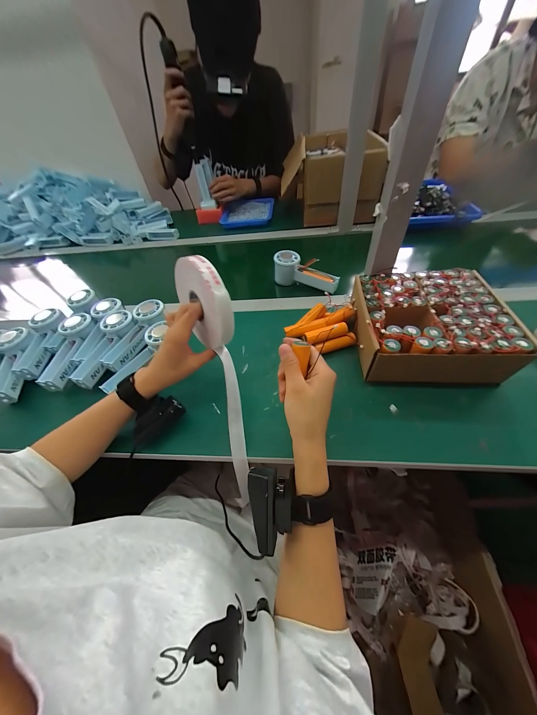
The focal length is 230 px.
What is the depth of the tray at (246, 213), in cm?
81.9
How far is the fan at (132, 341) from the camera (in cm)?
42.7
